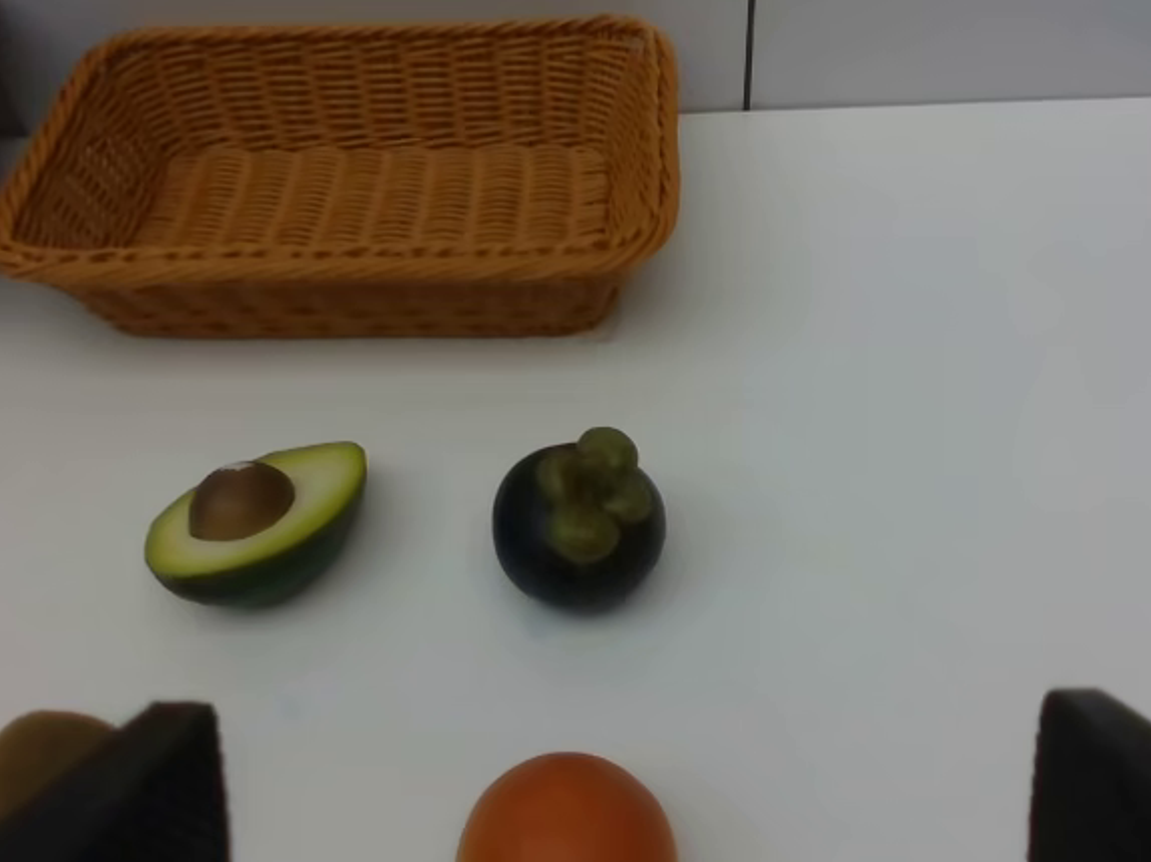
The orange-yellow fruit sits 0.33 m from the camera.
Going straight from the kiwi at pixel (23, 766) to the mangosteen at pixel (578, 518) covers 0.19 m.
Of the light orange basket and the mangosteen, the camera is closer to the mangosteen.
The estimate for the length of the light orange basket is 0.30 m.
